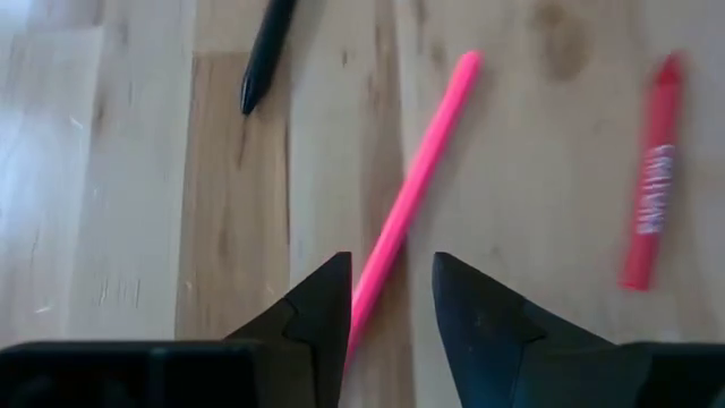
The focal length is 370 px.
Q: If I flick the red crayon sideways toward whichever left-or-right border of the image is closest, does it go left or right?
A: right
Q: If the red crayon were reflected across the gripper in the camera view, which side of the gripper would it end up on, left or right?
A: left
